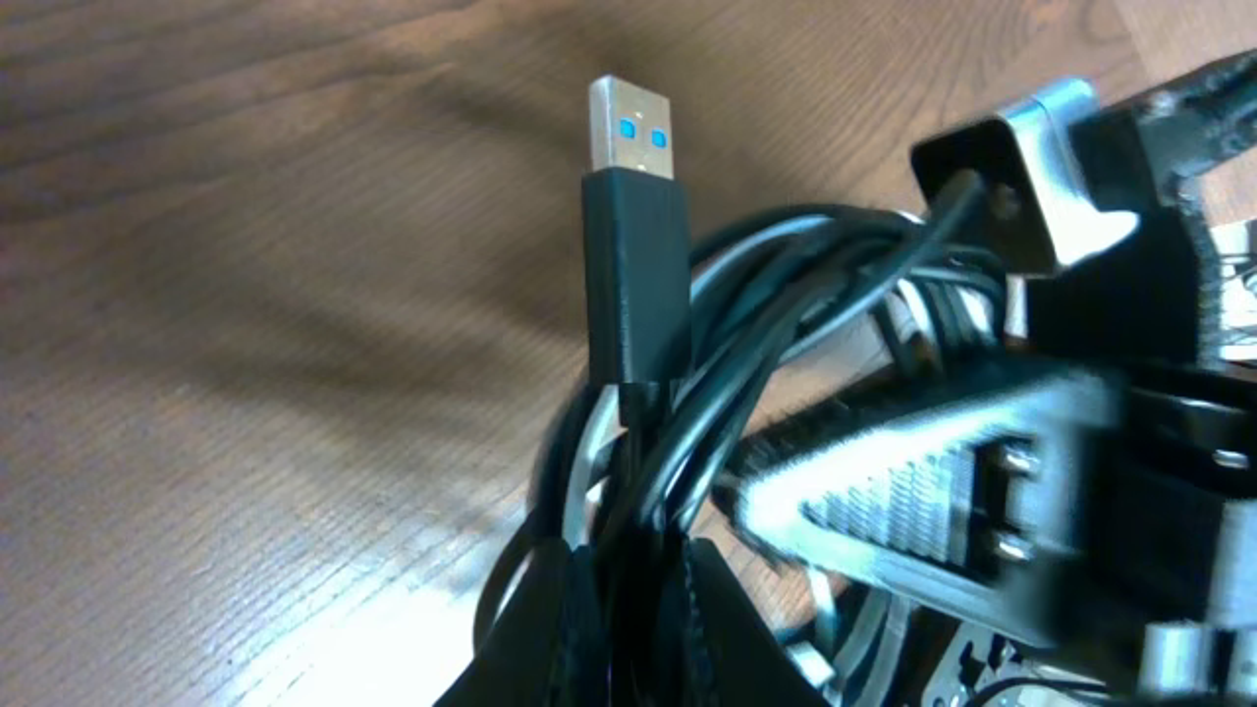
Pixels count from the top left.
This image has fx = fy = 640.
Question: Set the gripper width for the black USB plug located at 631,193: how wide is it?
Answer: 1.7 centimeters.

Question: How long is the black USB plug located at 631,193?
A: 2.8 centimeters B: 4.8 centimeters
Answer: B: 4.8 centimeters

